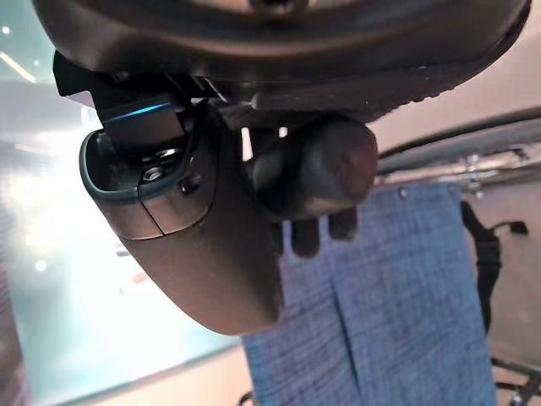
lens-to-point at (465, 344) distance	35.8 centimeters.
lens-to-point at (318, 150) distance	7.3 centimeters.
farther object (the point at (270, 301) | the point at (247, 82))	The point at (270, 301).
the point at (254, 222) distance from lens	7.6 centimeters.
